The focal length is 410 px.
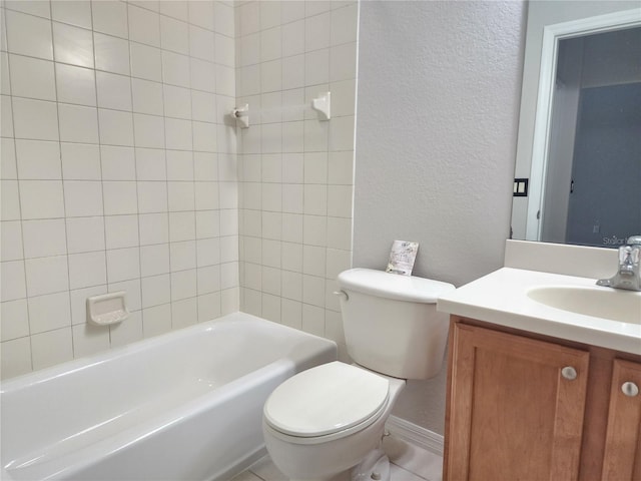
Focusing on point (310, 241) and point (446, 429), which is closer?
point (446, 429)

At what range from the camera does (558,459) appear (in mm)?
918

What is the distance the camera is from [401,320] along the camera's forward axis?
1.46m

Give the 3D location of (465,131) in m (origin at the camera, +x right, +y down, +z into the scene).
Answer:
(0.54, -0.40, 1.53)

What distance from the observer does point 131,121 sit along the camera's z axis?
1838 millimetres

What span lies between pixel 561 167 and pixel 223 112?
1.63 meters

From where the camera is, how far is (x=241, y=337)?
2.20 metres

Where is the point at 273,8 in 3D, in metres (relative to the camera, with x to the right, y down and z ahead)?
(-0.23, -1.15, 2.04)

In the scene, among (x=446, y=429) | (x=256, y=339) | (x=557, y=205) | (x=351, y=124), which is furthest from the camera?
(x=256, y=339)

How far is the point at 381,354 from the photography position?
1.54 meters

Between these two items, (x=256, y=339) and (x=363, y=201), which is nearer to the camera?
(x=363, y=201)

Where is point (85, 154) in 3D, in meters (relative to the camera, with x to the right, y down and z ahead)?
(-0.98, -0.36, 1.71)

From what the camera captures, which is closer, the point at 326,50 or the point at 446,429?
the point at 446,429

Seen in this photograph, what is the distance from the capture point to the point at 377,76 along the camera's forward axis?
1731 millimetres

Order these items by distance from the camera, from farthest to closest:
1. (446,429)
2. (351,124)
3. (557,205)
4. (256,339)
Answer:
(256,339) > (351,124) > (557,205) > (446,429)

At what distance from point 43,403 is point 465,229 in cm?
173

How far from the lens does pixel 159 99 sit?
6.31 feet

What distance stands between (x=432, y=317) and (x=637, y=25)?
1078 millimetres

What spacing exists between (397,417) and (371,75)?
4.97 ft

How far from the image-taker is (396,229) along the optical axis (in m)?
1.76

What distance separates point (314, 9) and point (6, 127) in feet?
4.43

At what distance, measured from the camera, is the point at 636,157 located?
1236 mm

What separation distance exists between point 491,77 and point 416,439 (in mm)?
1496
